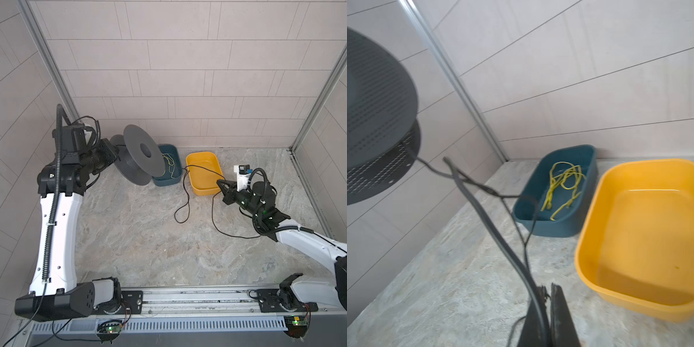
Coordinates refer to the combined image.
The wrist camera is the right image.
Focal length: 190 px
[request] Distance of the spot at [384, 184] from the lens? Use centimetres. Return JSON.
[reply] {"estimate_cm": 27.0}
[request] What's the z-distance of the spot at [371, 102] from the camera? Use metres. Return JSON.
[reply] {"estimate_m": 0.244}
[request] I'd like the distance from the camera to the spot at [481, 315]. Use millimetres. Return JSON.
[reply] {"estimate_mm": 361}
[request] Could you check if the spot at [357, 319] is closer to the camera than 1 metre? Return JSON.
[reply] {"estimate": true}
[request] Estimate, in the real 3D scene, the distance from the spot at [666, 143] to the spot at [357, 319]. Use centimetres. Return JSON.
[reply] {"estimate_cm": 88.1}
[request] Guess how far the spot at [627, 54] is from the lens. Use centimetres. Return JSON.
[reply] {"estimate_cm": 37.4}
